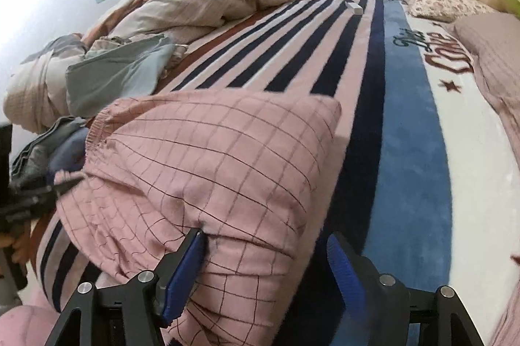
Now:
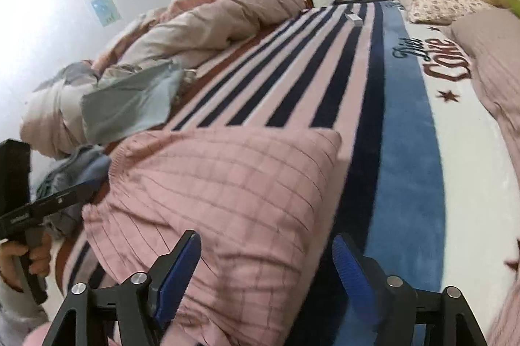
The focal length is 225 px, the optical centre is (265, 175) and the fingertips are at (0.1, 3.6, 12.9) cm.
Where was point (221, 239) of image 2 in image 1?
[201, 216]
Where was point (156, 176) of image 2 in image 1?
[133, 143]
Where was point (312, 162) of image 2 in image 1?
[310, 130]
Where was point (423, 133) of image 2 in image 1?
[425, 118]
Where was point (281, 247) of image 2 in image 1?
[271, 226]
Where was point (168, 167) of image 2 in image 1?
[147, 132]
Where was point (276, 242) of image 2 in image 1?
[265, 220]
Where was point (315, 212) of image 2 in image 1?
[311, 187]
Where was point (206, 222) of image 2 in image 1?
[184, 194]
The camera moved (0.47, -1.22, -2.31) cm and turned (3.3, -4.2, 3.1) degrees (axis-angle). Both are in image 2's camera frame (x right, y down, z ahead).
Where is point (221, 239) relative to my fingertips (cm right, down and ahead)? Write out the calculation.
In image 1: (201, 216)
Lens distortion: small
Corrected for the turn = (201, 216) rotated by (-3.3, 4.2, -3.1) degrees = (220, 232)
Shift in y = 232 - 239 = -7 px, too small to triangulate
Depth ≈ 13.3 cm
Right of the camera ≈ -2.7 cm
Down from the camera ≈ 4.0 cm
From the fingertips = (right, down, depth) - fingertips = (-2.7, 4.0, 13.3) - (0.1, 3.6, 12.9) = (-2.8, 0.4, 0.4) cm
Between the fingers? maybe
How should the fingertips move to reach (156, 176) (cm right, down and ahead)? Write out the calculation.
In image 1: (133, 143)
Lens distortion: too large to triangulate
Depth ≈ 20.0 cm
Right of the camera ≈ -10.5 cm
Down from the camera ≈ 0.1 cm
From the fingertips = (right, down, depth) - fingertips = (-10.5, 0.1, 20.0) - (0.1, 3.6, 12.9) = (-10.6, -3.5, 7.1) cm
Between the fingers? no
